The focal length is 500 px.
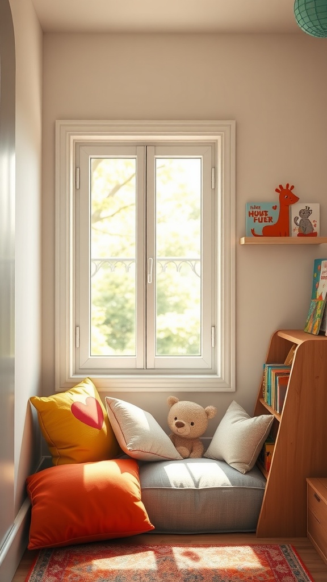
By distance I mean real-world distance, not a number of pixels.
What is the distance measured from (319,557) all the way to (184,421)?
0.90 metres

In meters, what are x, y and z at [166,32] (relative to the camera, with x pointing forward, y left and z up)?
(2.84, -0.02, 1.47)

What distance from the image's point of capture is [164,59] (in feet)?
9.33

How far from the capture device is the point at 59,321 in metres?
2.85

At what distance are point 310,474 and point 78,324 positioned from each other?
150cm

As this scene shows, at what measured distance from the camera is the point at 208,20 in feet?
8.88

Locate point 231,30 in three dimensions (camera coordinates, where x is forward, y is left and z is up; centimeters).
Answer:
(281, -38, 147)

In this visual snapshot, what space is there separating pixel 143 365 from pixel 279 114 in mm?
1657

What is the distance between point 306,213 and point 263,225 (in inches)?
9.9

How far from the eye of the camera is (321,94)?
2859 mm

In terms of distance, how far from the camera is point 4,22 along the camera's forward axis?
2.06 metres

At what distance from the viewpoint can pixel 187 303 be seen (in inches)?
118

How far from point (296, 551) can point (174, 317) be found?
1371 mm

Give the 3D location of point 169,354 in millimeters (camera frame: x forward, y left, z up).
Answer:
(2998, -36, -385)

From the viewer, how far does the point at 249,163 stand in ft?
9.38

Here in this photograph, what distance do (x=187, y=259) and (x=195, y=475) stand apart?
1217 mm

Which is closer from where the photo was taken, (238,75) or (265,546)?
(265,546)

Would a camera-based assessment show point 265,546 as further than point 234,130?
No

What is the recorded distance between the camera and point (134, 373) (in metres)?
2.96

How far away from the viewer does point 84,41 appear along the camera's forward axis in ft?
9.34

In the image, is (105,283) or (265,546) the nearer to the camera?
(265,546)
